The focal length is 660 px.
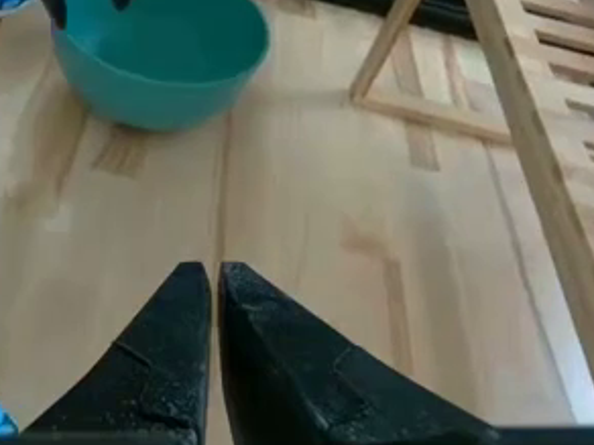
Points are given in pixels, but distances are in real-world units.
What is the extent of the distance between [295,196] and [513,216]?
171 millimetres

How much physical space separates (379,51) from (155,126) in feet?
0.642

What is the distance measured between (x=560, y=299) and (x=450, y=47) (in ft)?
0.928

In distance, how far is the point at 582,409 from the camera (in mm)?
431

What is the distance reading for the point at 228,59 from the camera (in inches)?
18.49

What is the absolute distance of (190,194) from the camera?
43.1 cm

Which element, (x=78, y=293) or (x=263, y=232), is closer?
(x=78, y=293)

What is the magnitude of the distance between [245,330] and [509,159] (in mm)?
519

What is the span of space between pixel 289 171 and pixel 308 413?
413mm

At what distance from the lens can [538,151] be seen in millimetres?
290

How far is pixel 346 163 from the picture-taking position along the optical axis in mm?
503

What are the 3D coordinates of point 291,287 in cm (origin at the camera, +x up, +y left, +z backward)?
(-3.9, 0.5, -41.2)

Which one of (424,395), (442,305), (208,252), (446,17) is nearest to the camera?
(424,395)

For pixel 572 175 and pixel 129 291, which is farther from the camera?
pixel 129 291

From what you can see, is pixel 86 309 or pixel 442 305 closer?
pixel 86 309

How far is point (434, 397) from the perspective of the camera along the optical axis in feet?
0.235

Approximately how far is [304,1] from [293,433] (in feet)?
2.004

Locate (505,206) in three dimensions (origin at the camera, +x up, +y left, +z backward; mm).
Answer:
(13, -151, -532)

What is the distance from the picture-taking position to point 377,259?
0.452 metres

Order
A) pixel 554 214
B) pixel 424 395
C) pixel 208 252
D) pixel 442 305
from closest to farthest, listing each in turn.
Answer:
pixel 424 395 < pixel 554 214 < pixel 208 252 < pixel 442 305

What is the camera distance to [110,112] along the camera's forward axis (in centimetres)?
41.6

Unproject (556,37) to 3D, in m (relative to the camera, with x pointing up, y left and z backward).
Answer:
(0.092, -0.125, -0.350)

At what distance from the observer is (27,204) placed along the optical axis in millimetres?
379
